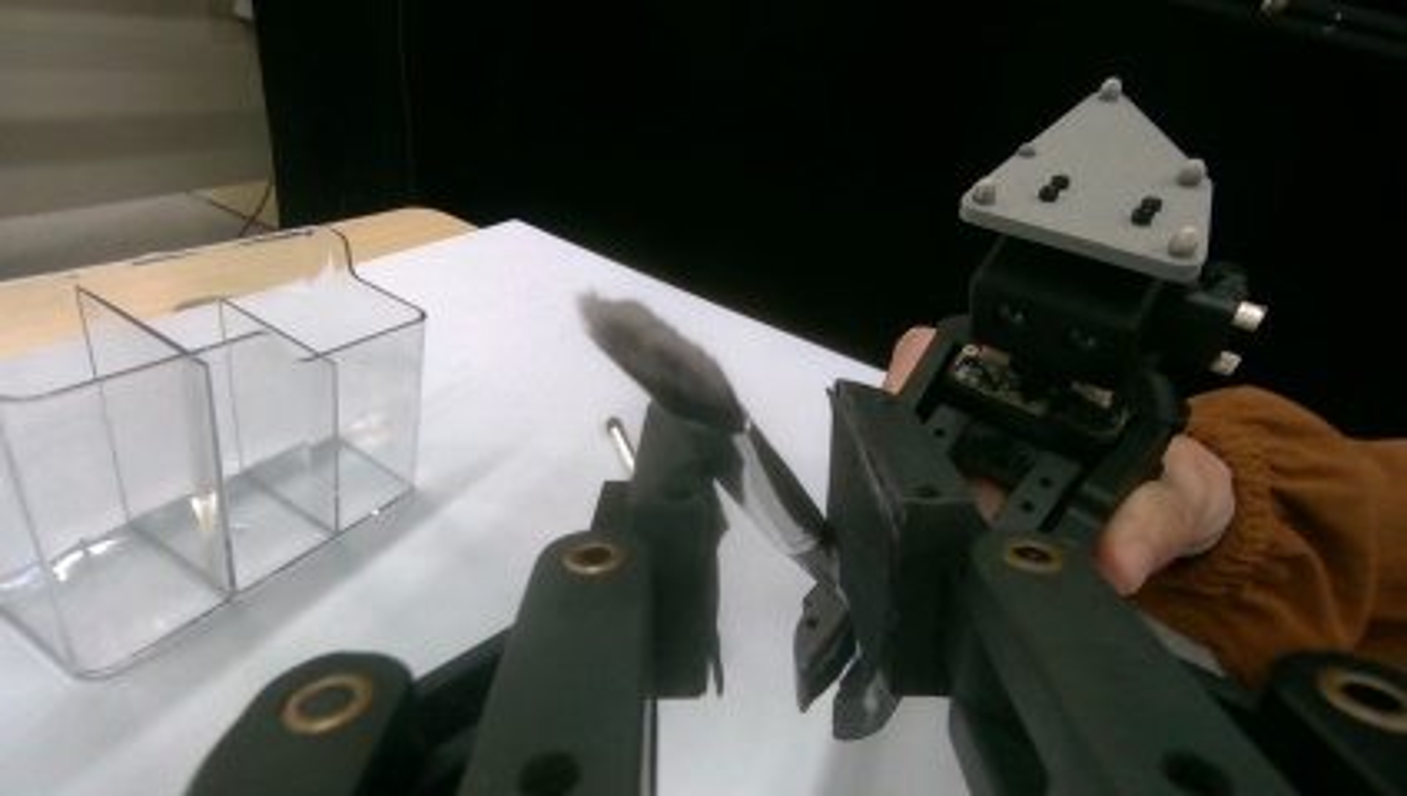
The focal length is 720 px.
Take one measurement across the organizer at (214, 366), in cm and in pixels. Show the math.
Real span ≈ 12.3 cm
Opposite edges: (212, 247), (212, 611)
Span in pixels = 611 - 247 = 364 px
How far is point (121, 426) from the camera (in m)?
0.18
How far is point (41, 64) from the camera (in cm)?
114.6
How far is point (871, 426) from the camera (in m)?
0.09
